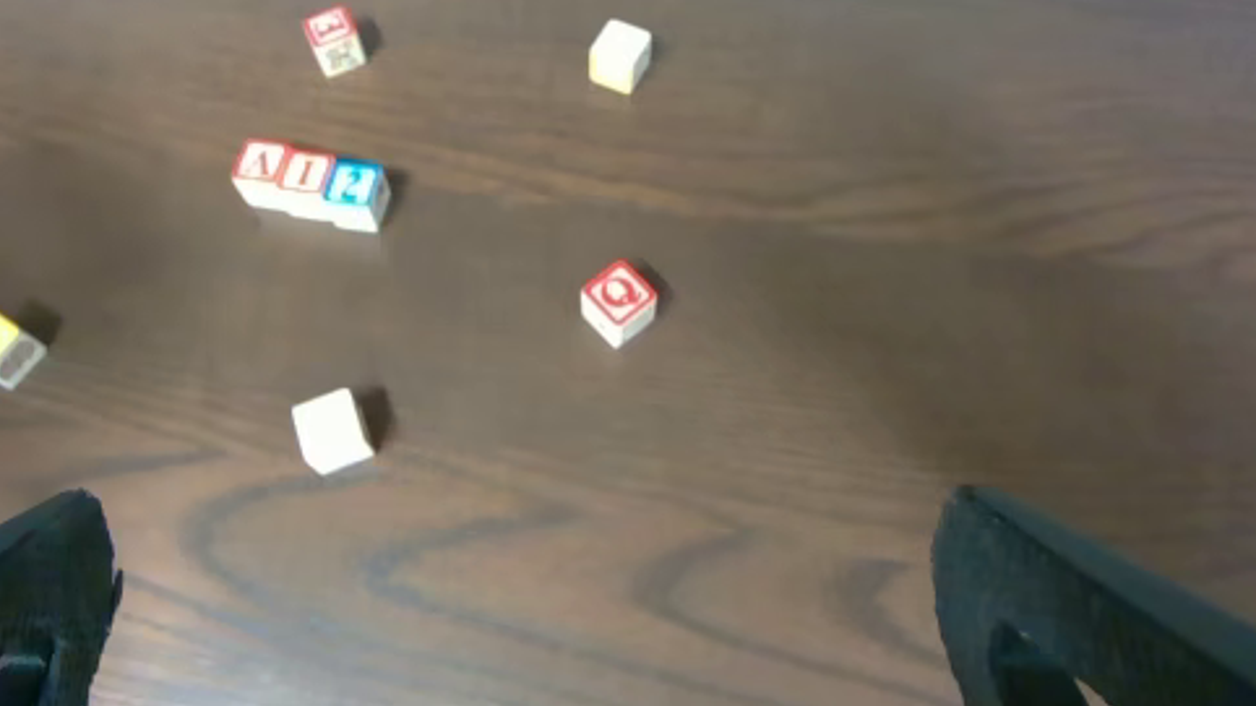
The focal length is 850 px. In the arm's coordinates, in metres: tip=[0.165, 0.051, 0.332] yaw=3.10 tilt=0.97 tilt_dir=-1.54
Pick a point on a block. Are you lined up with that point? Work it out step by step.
Block: pixel (618, 298)
Where the gripper would land if lowered vertically: (588, 697)
Gap right in the picture ≈ 0.025 m
Gap up in the picture ≈ 0.189 m
Picture right, in the arm's axes = (cos(yaw), sin(yaw)) = (cos(3.10), sin(3.10)) = (-0.999, 0.042)
Picture up, in the arm's axes = (-sin(yaw), cos(yaw)) = (-0.042, -0.999)
Move = gap right * picture right + gap up * picture up = 0.025 * (-0.999, 0.042) + 0.189 * (-0.042, -0.999) = (-0.033, -0.188) m
Target = tip + move = (0.165, 0.051) + (-0.033, -0.188) = (0.132, -0.137) m
Length of the move = sqrt((-0.033)^2 + (-0.188)^2) = 0.191 m
Lined up (within 0.02 m)? 0.191 >= 0.02, so no
